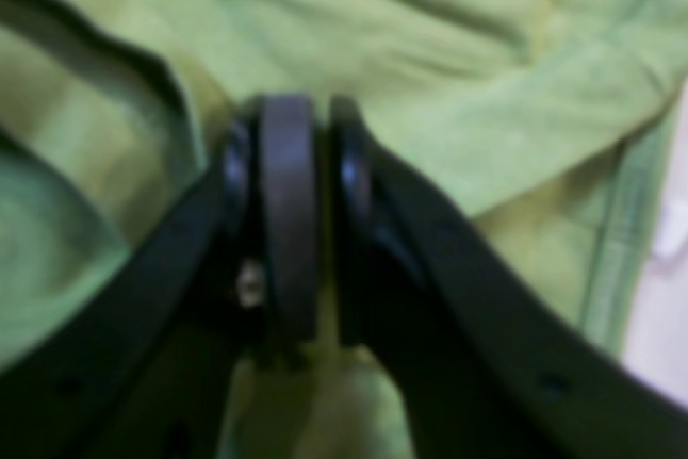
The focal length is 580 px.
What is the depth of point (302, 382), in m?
0.112
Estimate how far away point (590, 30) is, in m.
0.125
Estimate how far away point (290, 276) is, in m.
0.091
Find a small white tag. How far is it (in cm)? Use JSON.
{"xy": [678, 216], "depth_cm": 13.1}
